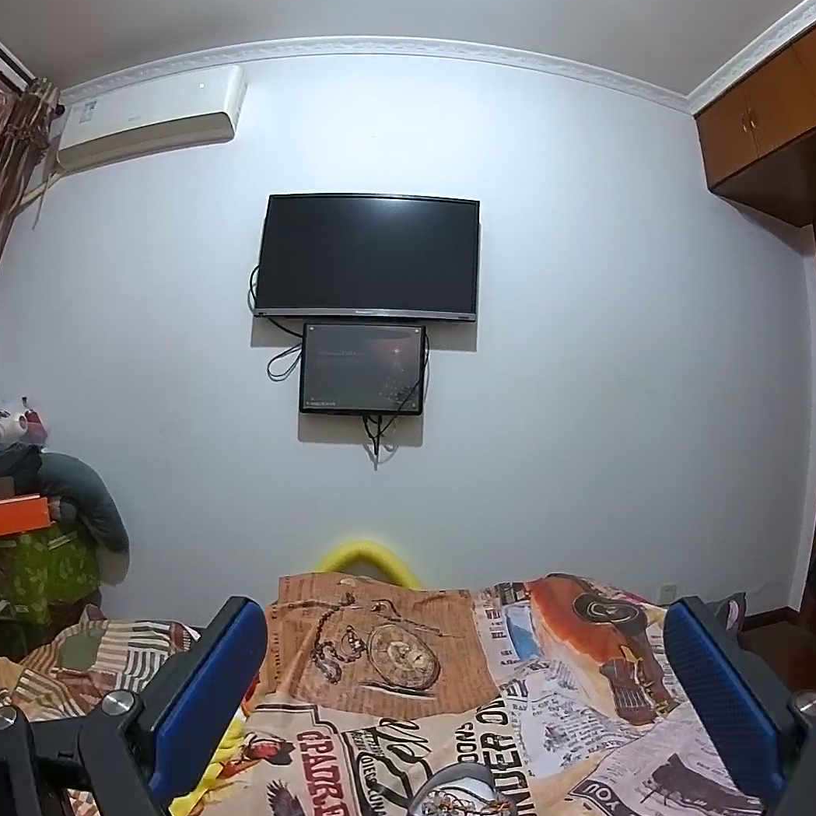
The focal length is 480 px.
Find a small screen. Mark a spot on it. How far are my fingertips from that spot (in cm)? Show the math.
Where the fingertips would meet: pixel (464, 589), depth: about 13.1 cm
Small screen: pixel (362, 370), depth: about 145.9 cm
Forward = object depth - fingertip depth = 145.9 - 13.1 = 132.8 cm
Right of the fingertips: about -32.3 cm
Down from the fingertips: about -33.2 cm
Straight-line distance = sqrt(forward^2 + right^2 + down^2) = sqrt(132.8^2 + (-32.3)^2 + (-33.2)^2) = 140.6 cm
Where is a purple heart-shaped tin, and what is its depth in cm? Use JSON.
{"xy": [460, 810], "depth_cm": 35.9}
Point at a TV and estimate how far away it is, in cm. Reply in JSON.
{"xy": [369, 258], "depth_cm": 142.8}
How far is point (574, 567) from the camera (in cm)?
173.5
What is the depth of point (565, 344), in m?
1.645
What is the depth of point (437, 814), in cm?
35.1
